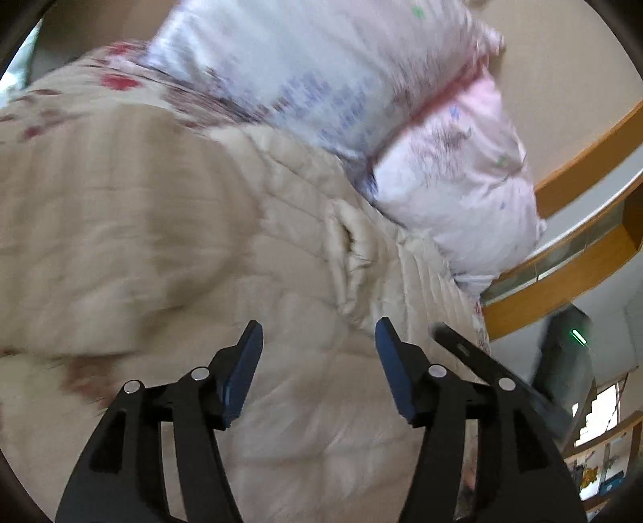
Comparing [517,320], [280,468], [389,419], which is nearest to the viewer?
[280,468]

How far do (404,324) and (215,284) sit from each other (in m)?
0.227

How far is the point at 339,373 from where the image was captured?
0.182 metres

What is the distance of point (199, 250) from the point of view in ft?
0.477

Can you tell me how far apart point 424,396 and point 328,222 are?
0.219 metres

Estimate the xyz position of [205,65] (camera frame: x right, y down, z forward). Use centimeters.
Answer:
(-14.1, -24.2, 21.0)

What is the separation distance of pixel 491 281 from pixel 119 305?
0.708 metres

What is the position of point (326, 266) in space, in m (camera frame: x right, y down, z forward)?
(0.006, 0.004, 0.235)

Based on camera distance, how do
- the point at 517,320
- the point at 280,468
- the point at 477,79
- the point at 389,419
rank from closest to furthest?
the point at 280,468 < the point at 389,419 < the point at 477,79 < the point at 517,320

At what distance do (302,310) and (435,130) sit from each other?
336mm

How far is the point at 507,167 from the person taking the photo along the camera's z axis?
350 mm

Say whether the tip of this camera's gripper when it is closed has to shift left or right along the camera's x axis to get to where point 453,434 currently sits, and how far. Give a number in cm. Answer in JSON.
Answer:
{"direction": "right", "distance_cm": 3.6}

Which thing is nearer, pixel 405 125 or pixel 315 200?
pixel 315 200

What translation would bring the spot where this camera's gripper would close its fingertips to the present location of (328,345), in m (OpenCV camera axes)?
(0.007, 0.031, 0.060)

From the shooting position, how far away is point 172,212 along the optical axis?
135mm

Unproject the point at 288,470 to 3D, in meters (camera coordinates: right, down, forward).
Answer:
(-0.020, 0.131, 0.115)

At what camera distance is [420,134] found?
0.326m

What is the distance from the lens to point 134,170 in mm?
116

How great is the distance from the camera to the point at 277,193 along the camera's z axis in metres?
0.230

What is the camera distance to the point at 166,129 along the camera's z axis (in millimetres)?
149

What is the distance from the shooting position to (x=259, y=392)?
13.6cm

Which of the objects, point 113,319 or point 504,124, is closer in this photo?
point 113,319

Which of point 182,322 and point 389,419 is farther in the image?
point 389,419

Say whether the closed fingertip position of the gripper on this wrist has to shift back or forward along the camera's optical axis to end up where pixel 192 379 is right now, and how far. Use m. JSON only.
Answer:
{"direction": "back", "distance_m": 0.061}

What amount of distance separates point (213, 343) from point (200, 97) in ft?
0.995

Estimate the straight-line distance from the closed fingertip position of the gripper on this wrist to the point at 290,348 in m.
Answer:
0.049

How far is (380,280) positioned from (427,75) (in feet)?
0.965
